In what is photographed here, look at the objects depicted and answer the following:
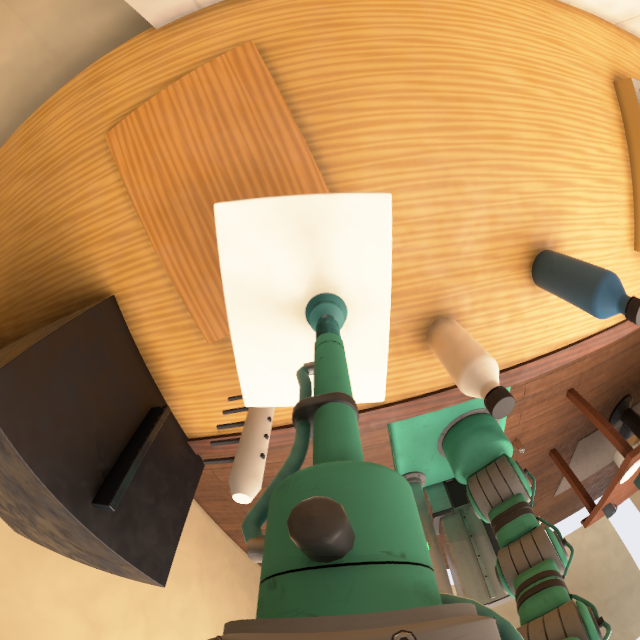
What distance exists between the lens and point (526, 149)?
345 mm

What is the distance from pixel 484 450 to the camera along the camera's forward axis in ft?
1.742

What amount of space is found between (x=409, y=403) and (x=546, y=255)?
349 millimetres

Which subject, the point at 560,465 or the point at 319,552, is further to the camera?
the point at 560,465

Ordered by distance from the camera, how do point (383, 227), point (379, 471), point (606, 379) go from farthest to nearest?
1. point (606, 379)
2. point (383, 227)
3. point (379, 471)

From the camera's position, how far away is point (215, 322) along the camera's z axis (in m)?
0.431

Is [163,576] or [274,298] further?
[163,576]

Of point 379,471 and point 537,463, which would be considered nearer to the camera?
point 379,471

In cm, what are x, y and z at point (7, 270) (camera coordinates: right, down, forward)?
(-68.8, -10.9, 39.8)

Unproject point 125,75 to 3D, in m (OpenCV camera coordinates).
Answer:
(-0.307, -0.386, 0.291)

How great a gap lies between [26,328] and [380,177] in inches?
30.74

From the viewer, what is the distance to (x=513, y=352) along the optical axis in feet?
1.575

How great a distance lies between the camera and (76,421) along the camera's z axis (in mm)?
287

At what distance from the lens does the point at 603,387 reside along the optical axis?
1.720 meters

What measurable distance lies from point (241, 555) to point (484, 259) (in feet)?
10.902

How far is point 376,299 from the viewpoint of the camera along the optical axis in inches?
8.98

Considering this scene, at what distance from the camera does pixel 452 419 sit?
2.022 ft

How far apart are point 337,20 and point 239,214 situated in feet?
1.215

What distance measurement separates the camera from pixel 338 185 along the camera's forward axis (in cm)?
37.8

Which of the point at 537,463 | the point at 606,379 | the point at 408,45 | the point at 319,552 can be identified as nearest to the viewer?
the point at 319,552

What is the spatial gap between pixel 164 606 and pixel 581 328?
2540mm

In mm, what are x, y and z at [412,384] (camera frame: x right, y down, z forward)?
(161, 112, 498)

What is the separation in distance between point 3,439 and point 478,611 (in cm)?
40.7
